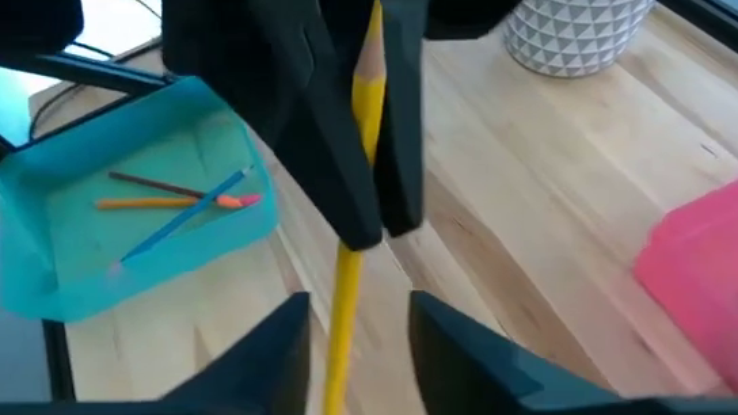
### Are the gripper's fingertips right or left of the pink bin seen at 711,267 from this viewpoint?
left

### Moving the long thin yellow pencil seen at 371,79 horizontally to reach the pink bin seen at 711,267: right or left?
right

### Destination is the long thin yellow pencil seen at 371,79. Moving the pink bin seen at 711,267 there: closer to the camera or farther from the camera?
closer

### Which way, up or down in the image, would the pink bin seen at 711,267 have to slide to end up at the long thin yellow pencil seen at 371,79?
up

